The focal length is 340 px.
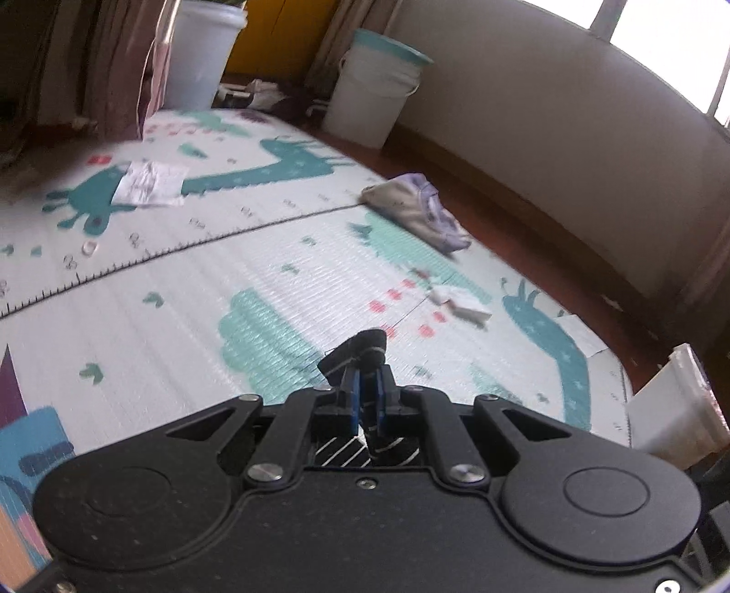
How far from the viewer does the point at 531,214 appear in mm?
1350

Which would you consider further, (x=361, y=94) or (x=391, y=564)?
(x=361, y=94)

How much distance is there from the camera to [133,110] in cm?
33.8

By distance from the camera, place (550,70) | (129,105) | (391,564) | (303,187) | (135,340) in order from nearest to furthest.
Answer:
1. (391,564)
2. (135,340)
3. (129,105)
4. (303,187)
5. (550,70)

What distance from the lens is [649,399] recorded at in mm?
480

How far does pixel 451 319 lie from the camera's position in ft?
1.713

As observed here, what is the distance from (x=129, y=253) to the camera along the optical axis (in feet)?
1.127

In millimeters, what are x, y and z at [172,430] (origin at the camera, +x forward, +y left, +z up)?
(71, 50, -35)

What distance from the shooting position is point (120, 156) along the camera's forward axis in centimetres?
50.0

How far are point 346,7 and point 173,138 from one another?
1320 millimetres

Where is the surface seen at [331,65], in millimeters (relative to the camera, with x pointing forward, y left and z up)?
(1395, 179, 1139)

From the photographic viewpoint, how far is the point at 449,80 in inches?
52.70

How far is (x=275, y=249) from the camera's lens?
0.475 metres

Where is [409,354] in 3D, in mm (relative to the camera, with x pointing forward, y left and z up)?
(419, -53, -74)

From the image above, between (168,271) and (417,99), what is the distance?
152.4 cm

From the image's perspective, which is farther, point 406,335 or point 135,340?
point 406,335

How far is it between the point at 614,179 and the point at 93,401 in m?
1.656

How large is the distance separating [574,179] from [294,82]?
140.0 centimetres

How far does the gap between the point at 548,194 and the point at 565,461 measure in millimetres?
1519

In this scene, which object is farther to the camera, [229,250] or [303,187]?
[303,187]

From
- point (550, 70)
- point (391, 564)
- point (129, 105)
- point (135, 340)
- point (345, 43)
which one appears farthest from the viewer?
point (345, 43)

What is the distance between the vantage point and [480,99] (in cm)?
130.2

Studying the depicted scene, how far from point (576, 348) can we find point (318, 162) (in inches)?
30.98
